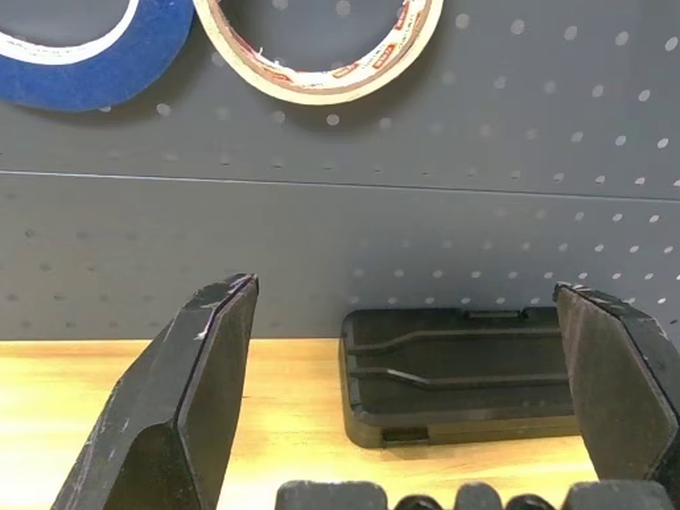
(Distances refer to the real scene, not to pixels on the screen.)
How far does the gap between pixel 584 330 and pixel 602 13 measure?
0.557 feet

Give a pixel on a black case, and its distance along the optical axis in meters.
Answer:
(465,371), 0.297 meters

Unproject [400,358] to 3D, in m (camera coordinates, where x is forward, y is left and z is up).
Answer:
(0.301, -0.035, -0.060)

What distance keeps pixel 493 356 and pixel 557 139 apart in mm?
130

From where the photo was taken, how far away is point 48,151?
0.238 metres

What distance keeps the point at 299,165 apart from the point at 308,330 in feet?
0.411

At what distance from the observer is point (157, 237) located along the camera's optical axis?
0.906 feet

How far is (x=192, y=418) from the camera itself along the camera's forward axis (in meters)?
0.080

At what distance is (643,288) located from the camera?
33.9 centimetres

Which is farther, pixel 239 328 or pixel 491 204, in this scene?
pixel 491 204

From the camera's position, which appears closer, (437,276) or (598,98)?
(598,98)

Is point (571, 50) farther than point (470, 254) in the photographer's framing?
No

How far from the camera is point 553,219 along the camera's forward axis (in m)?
0.291

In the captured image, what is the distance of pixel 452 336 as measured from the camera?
0.315 m

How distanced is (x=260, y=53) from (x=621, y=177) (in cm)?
19.9

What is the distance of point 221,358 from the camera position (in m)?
0.096

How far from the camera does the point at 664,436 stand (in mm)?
76

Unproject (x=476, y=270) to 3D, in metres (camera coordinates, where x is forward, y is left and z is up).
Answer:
(0.313, -0.083, -0.009)
